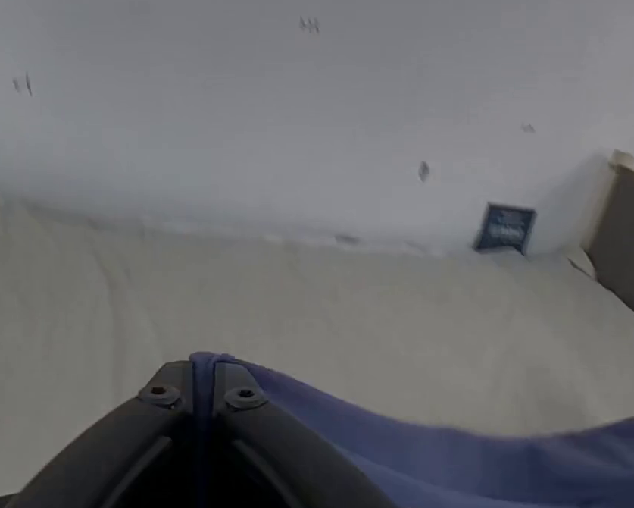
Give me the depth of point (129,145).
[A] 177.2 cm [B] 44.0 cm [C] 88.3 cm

[C]

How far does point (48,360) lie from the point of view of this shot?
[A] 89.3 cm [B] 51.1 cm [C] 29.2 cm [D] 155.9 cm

[B]

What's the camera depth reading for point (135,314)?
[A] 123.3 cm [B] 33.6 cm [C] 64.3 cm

[C]

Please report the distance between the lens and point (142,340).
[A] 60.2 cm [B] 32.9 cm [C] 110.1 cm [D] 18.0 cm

[A]

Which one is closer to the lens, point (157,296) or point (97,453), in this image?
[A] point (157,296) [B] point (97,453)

[B]

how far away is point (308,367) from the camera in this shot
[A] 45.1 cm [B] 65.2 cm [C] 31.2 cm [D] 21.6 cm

[B]

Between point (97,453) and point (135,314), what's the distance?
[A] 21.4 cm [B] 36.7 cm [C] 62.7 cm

[C]

